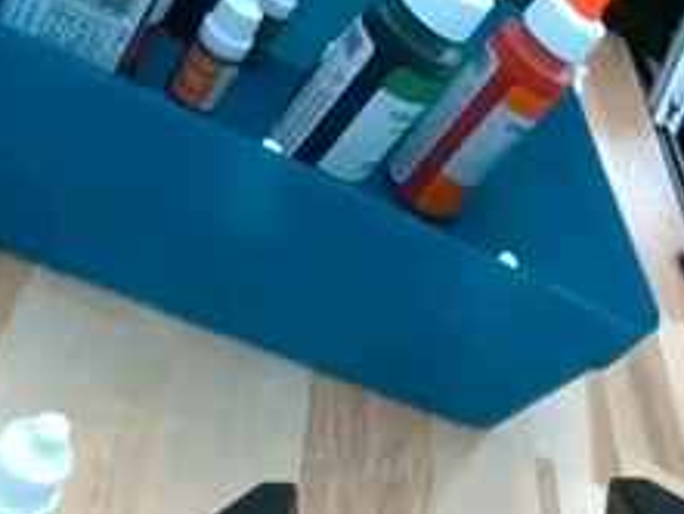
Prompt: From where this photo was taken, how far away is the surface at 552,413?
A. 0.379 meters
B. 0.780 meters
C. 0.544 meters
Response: A

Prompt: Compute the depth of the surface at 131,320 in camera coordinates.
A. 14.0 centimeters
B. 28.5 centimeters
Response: B

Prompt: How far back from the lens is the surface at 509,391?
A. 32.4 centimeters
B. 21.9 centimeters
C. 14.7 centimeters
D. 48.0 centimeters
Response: A

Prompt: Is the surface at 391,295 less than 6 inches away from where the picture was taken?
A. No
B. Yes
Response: A

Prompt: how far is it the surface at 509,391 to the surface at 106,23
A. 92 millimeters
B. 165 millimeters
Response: B

